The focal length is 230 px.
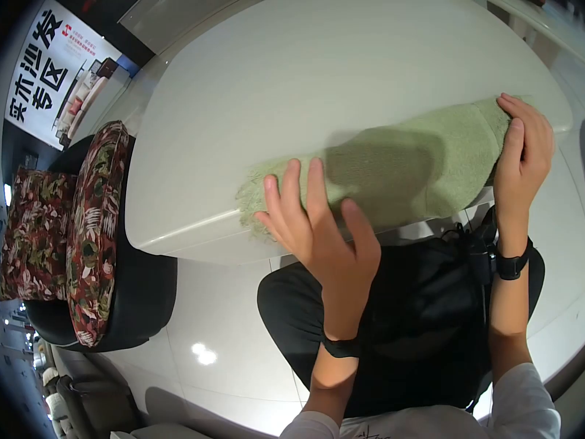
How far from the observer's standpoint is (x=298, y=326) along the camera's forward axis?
36.5 cm

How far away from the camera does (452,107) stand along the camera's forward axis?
161 millimetres

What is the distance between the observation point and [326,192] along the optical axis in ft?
0.656

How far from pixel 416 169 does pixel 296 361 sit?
41.5cm

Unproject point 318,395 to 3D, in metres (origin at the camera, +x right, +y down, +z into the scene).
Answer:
(0.038, 0.302, 0.296)

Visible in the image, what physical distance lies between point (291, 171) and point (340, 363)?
29.0 cm

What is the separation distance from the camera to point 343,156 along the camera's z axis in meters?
0.189

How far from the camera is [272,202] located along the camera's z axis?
0.211 meters

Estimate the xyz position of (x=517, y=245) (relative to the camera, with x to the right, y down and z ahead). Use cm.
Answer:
(28.2, 3.4, 17.2)

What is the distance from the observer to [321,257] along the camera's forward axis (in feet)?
0.690

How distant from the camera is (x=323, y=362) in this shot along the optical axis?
0.304 meters

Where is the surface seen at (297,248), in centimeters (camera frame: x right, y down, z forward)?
(0.5, 2.9, 22.1)

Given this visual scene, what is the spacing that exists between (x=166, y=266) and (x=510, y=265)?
98.8cm

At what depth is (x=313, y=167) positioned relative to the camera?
20.0cm

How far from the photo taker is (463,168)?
17.3 cm
